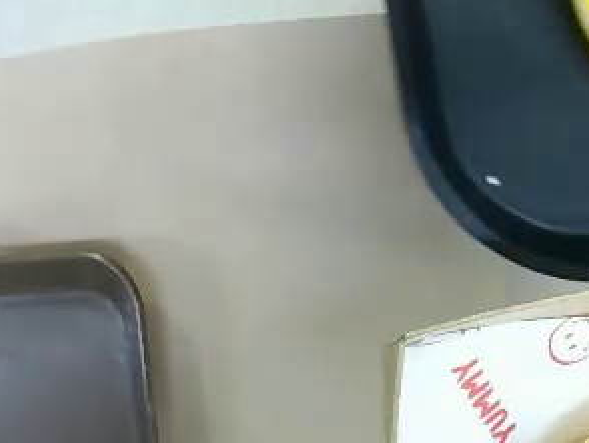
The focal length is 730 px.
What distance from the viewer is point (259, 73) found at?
34.7 cm

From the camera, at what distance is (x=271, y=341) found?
1.128ft

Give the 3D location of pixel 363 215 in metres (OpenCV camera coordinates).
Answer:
(0.032, -0.003, 0.340)

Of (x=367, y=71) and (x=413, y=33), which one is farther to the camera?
(x=367, y=71)

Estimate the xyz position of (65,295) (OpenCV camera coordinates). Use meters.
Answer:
(-0.116, 0.035, 0.352)

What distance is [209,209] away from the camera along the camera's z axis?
13.70 inches

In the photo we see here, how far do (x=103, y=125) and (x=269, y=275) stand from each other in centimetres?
11.3

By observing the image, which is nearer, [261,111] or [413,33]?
[413,33]

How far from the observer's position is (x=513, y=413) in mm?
148

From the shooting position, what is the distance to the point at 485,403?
147mm

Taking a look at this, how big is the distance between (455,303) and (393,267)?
34mm

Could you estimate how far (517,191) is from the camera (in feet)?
0.646

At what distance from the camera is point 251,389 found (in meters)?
0.345

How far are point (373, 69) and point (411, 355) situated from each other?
22.1 centimetres

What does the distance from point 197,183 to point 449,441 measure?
0.226 meters

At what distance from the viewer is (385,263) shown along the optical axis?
1.111 feet

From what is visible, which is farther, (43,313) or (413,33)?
(43,313)

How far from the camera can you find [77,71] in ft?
1.171

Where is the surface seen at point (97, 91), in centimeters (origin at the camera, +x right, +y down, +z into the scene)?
(-10.0, -6.6, 35.6)

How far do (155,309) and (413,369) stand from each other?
225 mm

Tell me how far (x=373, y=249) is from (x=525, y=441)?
0.638 feet
